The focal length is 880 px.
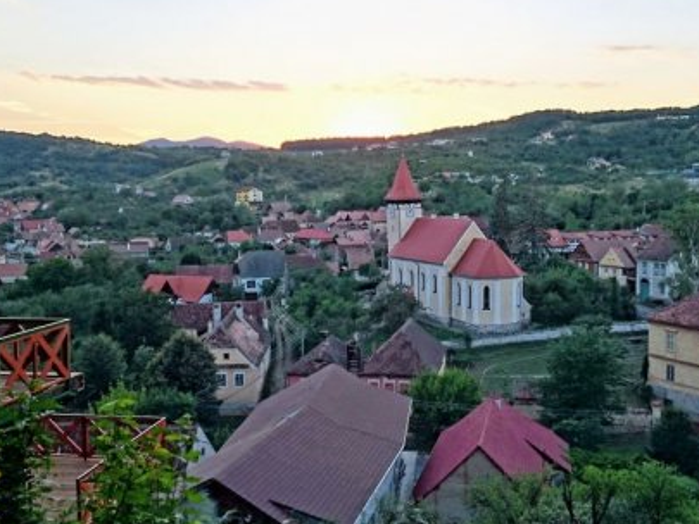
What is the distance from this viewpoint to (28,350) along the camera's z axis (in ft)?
27.2

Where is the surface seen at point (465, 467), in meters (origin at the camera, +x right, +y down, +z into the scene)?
(3.11, 5.55, 23.75)

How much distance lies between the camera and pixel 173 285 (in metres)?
60.4

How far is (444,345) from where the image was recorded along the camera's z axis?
149ft

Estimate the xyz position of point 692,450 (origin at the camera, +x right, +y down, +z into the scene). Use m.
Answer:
(11.39, 6.27, 29.13)

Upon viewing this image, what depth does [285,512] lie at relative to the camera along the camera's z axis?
17374 mm

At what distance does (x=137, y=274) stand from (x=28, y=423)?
196 ft

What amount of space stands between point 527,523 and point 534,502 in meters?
1.50

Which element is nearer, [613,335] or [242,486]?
[242,486]

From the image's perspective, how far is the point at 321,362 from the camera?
39.2 meters

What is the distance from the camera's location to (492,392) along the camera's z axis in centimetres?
3704

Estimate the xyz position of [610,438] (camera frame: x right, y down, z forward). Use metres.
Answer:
(9.60, 6.51, 32.38)

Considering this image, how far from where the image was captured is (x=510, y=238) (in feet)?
223

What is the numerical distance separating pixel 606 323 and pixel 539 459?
73.8ft

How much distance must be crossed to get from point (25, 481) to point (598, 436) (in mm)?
28161

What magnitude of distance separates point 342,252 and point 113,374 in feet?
134

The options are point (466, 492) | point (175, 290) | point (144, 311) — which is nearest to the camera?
point (466, 492)

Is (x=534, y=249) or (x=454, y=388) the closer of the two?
(x=454, y=388)

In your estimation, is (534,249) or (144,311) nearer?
(144,311)

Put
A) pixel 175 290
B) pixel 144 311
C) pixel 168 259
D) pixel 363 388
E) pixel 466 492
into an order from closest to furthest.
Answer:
pixel 466 492
pixel 363 388
pixel 144 311
pixel 175 290
pixel 168 259

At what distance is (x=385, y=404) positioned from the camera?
2700 centimetres

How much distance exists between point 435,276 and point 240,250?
3066 centimetres

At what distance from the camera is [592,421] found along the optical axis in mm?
31522
